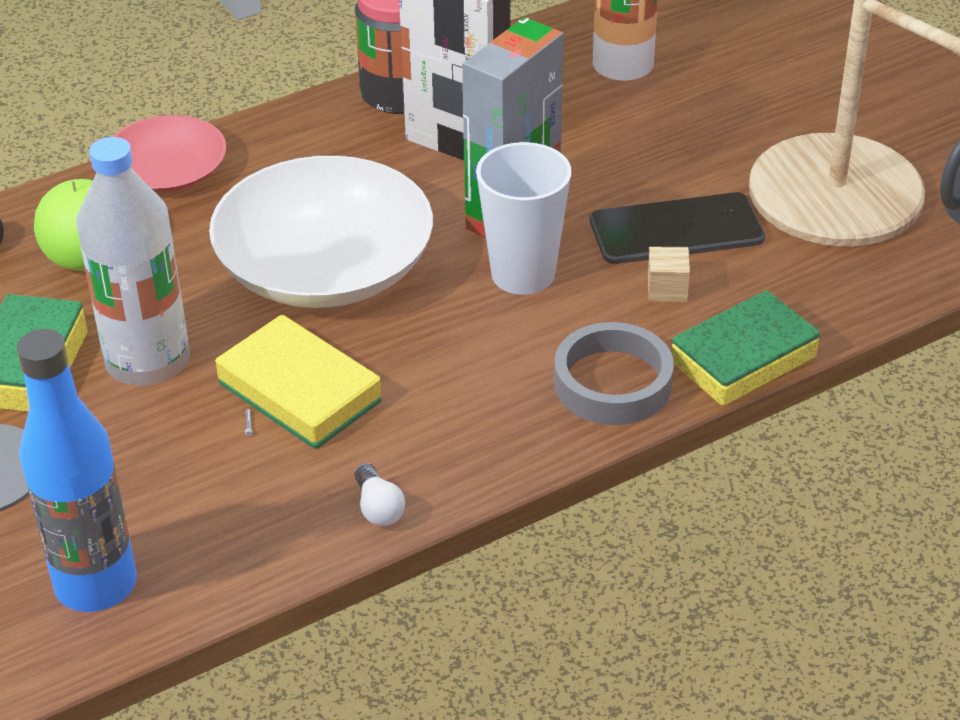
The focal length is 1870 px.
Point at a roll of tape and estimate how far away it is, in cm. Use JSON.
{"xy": [608, 403], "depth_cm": 144.9}
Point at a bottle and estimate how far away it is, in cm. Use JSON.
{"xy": [131, 271], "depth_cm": 142.3}
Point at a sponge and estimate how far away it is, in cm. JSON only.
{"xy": [299, 381], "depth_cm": 146.5}
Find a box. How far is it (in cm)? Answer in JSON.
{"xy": [510, 100], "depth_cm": 153.3}
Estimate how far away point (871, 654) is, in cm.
228.2
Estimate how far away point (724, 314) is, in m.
1.518
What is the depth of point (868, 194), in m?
1.653
